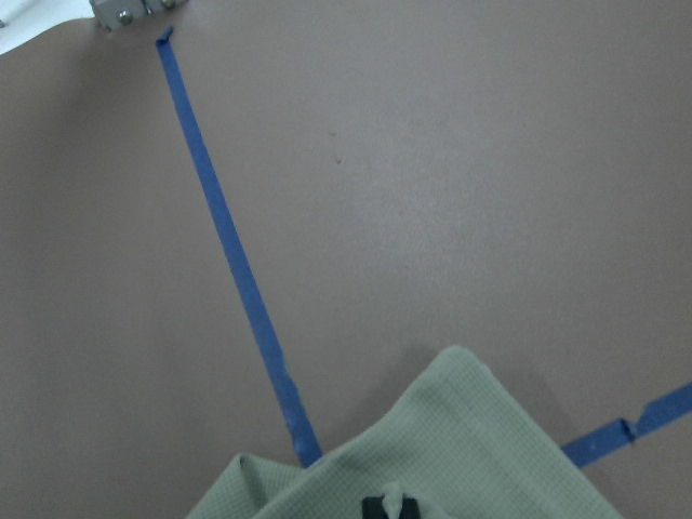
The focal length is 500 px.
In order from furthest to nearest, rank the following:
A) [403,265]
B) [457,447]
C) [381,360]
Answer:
1. [403,265]
2. [381,360]
3. [457,447]

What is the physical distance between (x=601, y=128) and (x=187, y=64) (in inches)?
10.64

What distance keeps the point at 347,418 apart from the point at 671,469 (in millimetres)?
132

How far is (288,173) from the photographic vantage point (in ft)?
0.961

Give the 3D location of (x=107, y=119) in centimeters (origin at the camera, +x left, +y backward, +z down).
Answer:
(15.9, -33.2, -9.2)

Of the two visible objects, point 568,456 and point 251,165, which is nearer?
point 568,456

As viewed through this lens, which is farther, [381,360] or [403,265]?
[403,265]

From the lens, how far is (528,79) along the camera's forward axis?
305 mm

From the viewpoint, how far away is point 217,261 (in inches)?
10.66

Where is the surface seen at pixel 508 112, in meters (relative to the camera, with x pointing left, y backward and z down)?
(-0.095, -0.295, -0.085)

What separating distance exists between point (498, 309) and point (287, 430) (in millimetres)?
113

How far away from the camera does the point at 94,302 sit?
26.8 cm

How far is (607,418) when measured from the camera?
0.209m

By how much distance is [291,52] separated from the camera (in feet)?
1.122

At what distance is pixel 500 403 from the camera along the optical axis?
0.691 feet

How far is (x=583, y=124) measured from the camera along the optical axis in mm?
285

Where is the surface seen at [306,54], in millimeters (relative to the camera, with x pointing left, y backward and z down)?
(28, -339, -138)

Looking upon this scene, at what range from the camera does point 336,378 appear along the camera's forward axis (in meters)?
0.231

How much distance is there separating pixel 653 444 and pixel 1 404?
0.299 metres

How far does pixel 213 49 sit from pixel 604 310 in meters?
0.300

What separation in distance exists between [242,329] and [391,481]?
0.332 ft

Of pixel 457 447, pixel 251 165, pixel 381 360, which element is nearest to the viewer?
pixel 457 447

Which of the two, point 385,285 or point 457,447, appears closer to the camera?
point 457,447
